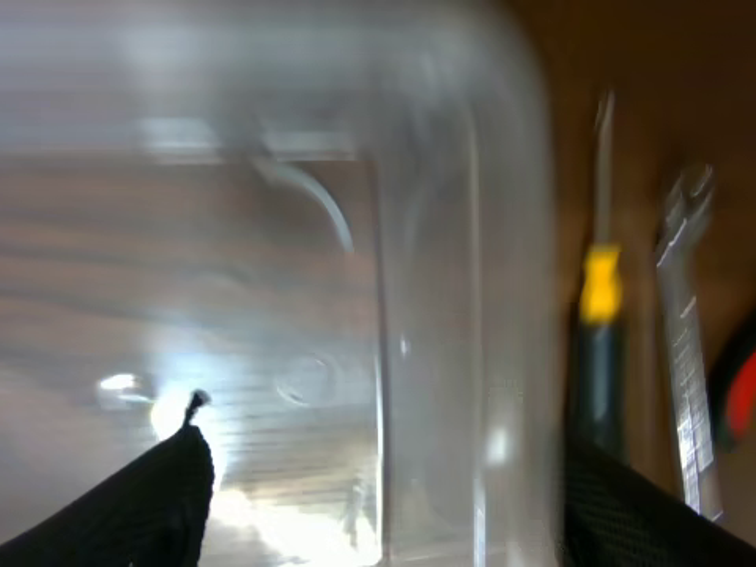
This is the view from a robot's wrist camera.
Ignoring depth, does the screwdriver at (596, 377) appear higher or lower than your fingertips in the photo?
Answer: The screwdriver at (596, 377) is higher in the photo.
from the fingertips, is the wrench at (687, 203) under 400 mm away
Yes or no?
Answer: yes
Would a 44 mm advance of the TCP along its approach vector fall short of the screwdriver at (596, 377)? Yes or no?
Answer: yes
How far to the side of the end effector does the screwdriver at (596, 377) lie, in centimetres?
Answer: Around 8 cm to the right.
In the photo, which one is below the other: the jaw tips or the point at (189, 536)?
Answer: In the photo, the point at (189, 536) is below the jaw tips.
